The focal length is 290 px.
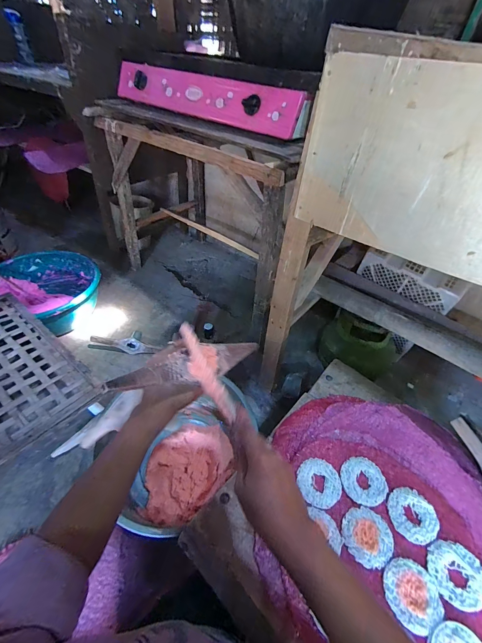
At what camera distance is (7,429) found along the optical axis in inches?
26.40

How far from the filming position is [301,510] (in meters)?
0.32

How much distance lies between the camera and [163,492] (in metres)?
0.77

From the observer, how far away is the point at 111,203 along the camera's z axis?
1.38 m

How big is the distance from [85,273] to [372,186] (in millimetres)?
1296

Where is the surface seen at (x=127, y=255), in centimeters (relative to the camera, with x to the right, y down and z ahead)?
(-57.9, -33.6, 148.6)

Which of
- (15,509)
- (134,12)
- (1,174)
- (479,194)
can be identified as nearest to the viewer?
(479,194)

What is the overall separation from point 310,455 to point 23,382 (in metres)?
0.74

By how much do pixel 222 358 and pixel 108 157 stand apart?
3.954ft

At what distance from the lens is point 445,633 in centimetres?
40.8

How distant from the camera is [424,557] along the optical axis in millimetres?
468

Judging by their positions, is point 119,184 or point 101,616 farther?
point 119,184

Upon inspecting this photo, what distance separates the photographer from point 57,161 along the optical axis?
4.231ft

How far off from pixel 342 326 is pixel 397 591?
0.70 meters

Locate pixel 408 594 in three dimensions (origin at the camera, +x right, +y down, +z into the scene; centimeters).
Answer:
(25.0, 40.8, 43.3)

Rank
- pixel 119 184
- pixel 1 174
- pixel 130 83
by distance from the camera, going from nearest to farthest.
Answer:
pixel 130 83 → pixel 119 184 → pixel 1 174

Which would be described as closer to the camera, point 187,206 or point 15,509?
point 15,509

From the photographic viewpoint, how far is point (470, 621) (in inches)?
16.46

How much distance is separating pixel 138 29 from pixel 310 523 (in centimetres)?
234.8

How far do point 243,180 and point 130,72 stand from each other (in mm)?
596

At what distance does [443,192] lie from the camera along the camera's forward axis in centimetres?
44.7

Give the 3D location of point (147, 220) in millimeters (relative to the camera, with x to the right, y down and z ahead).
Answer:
(-472, -512, 1466)

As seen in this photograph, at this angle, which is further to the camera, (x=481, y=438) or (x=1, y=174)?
(x=1, y=174)
